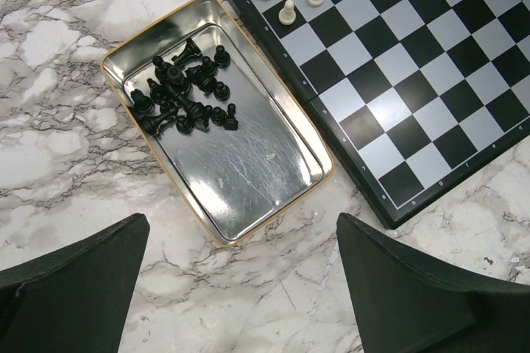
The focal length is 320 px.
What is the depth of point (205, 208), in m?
0.300
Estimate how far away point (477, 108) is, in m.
0.299
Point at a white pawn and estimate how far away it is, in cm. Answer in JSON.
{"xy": [289, 16], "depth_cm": 30.0}
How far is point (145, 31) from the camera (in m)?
0.267
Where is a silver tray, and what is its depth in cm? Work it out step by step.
Location: (241, 172)
Edge pixels: (153, 23), (282, 211)
Span in pixels = √((282 - 153)² + (211 - 23)²) = 228 px
True span ≈ 20.0 cm
Distance from the camera = focal length × true span / span in pixels = 320 × 20.0 / 228 = 28.1 cm
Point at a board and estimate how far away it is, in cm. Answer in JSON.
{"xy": [426, 80], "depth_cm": 30.0}
